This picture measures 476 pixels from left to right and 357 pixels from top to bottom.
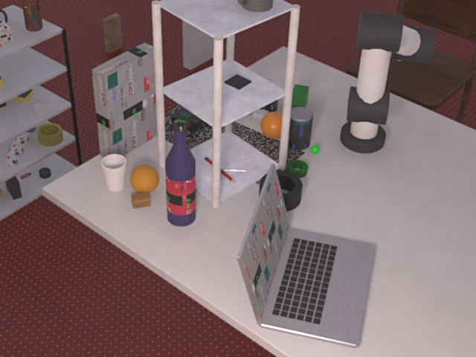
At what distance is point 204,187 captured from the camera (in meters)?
2.124

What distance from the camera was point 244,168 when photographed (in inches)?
86.46

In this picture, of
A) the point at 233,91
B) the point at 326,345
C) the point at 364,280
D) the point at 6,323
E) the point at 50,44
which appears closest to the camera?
the point at 326,345

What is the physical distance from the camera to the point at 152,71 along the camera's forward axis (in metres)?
2.167

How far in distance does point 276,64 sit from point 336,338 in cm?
120.0

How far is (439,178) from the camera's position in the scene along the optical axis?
2198mm

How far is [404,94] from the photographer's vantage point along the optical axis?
10.253 feet

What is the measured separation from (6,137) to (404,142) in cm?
154.5

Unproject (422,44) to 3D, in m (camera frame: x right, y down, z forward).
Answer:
(0.529, -0.384, 2.225)

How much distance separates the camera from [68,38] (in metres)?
4.313

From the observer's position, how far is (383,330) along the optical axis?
1.760 meters

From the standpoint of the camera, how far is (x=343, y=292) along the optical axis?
1830mm

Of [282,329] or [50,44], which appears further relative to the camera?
[50,44]

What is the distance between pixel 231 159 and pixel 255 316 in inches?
24.20

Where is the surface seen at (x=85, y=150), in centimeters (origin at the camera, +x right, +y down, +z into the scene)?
(-69.5, -12.7, 352.0)

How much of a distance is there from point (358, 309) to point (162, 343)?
42.26 inches

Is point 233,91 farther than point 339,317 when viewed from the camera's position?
Yes
